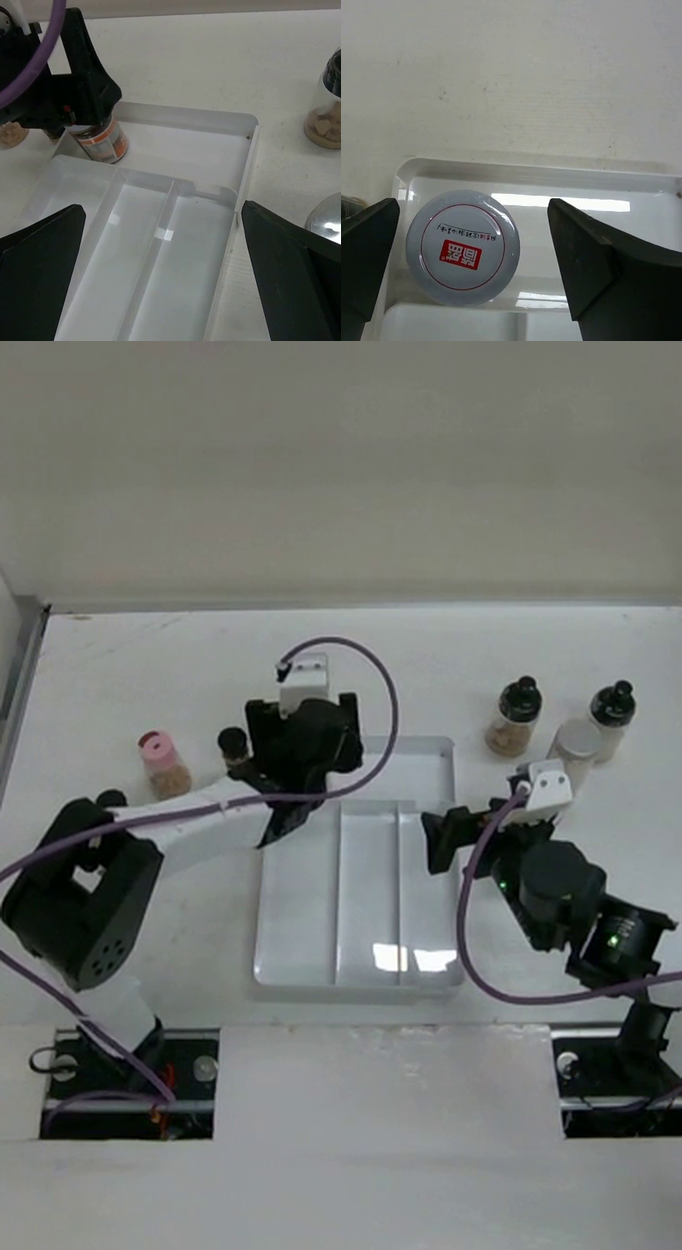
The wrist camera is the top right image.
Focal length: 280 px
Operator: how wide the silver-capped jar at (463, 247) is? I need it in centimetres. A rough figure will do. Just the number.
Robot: 6
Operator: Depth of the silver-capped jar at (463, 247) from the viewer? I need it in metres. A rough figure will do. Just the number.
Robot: 0.15
